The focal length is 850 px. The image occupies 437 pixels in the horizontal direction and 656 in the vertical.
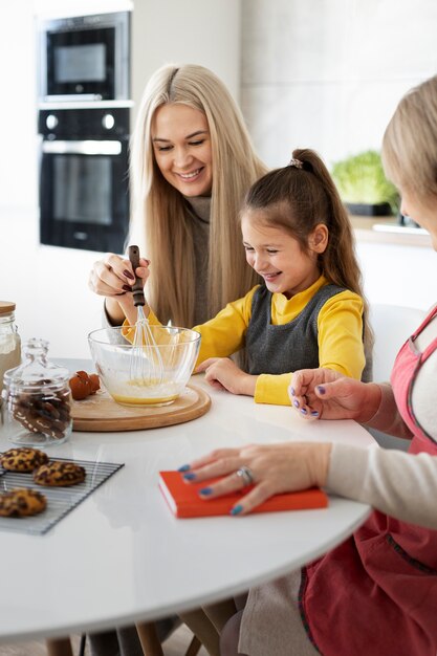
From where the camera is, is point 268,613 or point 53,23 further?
point 53,23

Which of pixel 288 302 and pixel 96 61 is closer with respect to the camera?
pixel 288 302

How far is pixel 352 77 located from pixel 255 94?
18.7 inches

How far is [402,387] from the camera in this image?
1238 millimetres

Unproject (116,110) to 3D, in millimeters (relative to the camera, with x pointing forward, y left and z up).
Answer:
(3301, 397, 849)

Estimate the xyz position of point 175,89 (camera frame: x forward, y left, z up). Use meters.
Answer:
(1.97, 0.10, 0.55)

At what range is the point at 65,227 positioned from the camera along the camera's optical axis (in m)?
3.62

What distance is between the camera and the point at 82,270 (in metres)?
3.53

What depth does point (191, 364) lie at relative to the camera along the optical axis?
4.53 ft

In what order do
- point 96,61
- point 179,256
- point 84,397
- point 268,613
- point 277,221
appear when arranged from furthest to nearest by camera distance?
point 96,61
point 179,256
point 277,221
point 84,397
point 268,613

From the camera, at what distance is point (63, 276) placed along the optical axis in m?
3.61

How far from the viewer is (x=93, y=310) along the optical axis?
3.44 meters

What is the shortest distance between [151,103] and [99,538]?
1.30 metres

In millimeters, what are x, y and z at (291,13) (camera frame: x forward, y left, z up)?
(3648, -316, 1358)

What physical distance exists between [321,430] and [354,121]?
2560mm

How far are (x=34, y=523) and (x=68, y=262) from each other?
8.93ft

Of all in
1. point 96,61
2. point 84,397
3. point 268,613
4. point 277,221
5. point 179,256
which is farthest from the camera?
point 96,61

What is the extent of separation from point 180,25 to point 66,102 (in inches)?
22.0

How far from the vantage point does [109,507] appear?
99 centimetres

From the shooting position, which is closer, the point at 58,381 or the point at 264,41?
the point at 58,381

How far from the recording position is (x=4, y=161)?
146 inches

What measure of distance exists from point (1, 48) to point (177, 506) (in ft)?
10.2

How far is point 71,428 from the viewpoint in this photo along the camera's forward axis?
1241 mm
